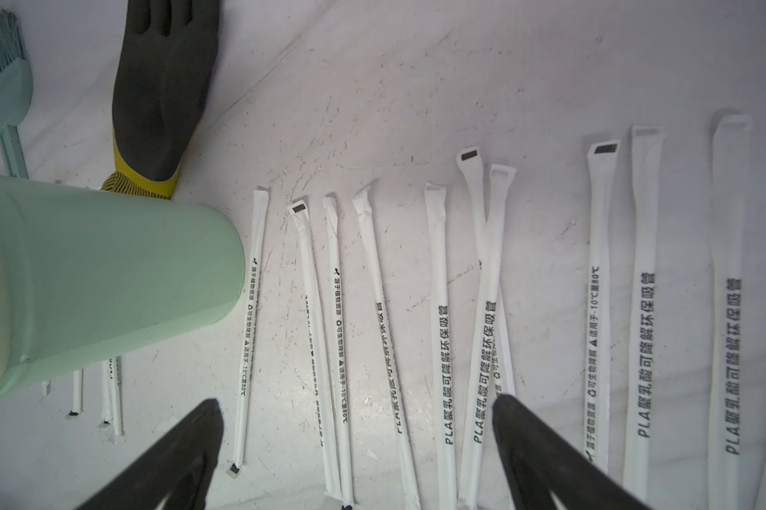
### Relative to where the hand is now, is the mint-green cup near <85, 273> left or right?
left

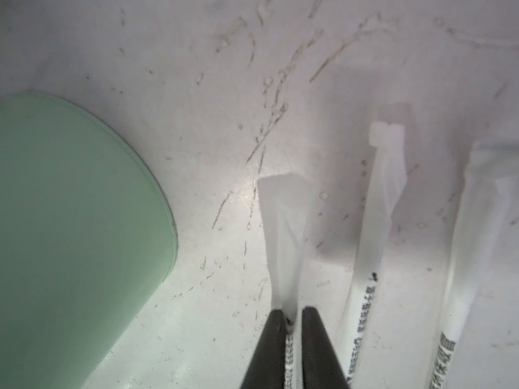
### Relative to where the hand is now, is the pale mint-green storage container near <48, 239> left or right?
left

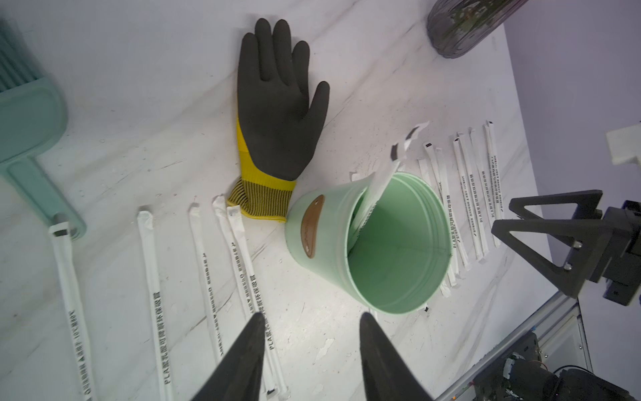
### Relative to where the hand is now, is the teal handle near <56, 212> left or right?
left

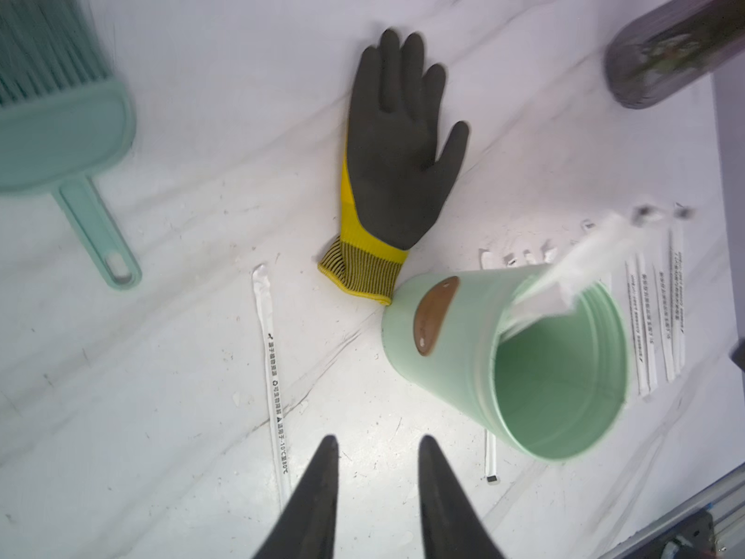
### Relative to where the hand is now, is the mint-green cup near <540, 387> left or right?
right

